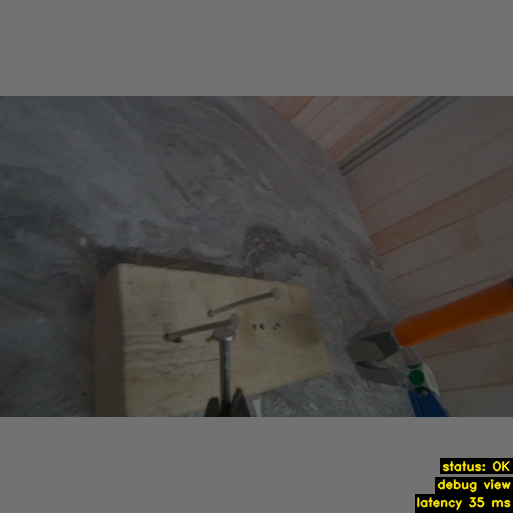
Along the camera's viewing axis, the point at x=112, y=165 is 21.3 cm out.
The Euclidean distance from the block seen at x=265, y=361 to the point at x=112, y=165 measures 18.8 cm.
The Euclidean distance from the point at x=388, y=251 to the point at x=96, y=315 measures 72.6 cm.
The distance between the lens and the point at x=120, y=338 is 13.4 cm.
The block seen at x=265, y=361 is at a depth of 20.1 cm.
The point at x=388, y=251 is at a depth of 74.3 cm.
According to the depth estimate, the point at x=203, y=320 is 17.3 cm from the camera.
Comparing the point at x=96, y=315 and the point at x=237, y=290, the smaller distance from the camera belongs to the point at x=96, y=315.
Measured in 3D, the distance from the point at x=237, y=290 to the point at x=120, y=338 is 9.3 cm.
